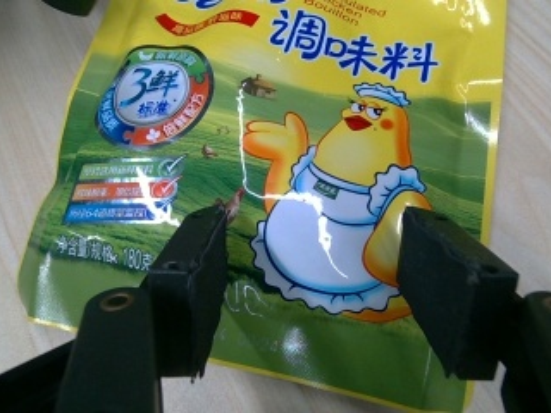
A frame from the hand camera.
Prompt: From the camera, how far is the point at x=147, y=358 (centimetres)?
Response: Approximately 5 cm

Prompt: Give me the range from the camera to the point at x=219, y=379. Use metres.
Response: Approximately 0.12 m

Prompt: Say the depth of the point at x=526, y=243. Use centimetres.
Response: Approximately 12 cm

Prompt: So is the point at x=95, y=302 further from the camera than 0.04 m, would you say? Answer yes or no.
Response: Yes

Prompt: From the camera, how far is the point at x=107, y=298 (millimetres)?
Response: Approximately 64 mm

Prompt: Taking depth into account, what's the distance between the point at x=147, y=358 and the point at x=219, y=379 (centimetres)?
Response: Approximately 7 cm

